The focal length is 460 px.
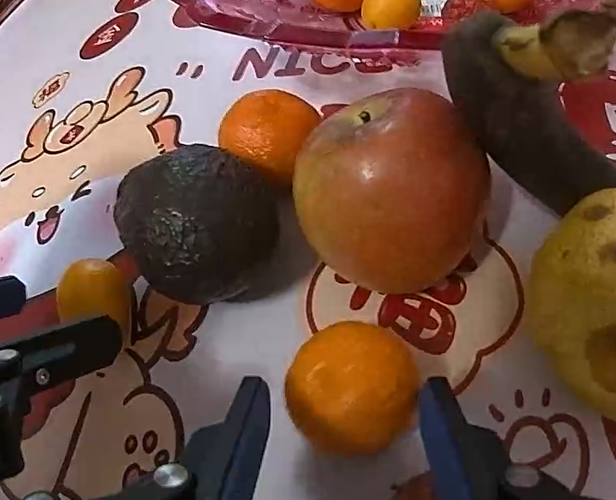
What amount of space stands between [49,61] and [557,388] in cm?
44.5

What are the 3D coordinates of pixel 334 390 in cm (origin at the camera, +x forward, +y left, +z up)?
(11.9, -0.7, -3.8)

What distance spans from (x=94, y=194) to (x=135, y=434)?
135 mm

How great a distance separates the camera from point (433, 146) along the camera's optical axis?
127 millimetres

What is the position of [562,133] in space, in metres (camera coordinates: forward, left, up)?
(0.115, -0.074, 0.035)

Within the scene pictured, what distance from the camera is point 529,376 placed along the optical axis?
0.455 feet

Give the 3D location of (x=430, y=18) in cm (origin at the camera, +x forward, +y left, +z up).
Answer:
(23.8, -7.0, 13.9)

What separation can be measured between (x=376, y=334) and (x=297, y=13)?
0.674 ft

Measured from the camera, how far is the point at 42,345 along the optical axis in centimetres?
12.2

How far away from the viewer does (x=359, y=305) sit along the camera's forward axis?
0.546 ft

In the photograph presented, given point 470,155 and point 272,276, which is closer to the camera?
point 470,155

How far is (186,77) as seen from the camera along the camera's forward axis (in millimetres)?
266

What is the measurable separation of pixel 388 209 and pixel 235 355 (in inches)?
3.22

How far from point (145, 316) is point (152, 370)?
2.5 cm

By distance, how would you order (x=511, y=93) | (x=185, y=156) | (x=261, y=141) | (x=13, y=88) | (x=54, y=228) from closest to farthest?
(x=511, y=93) → (x=185, y=156) → (x=261, y=141) → (x=54, y=228) → (x=13, y=88)

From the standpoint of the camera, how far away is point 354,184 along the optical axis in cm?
13.1

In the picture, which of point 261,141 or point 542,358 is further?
point 261,141

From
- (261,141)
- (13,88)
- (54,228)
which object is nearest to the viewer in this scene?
(261,141)

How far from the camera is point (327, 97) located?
0.226 meters

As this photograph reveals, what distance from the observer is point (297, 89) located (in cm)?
23.4

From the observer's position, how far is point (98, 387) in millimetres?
173

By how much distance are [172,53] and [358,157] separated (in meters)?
0.219

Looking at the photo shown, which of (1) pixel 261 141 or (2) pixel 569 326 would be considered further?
(1) pixel 261 141
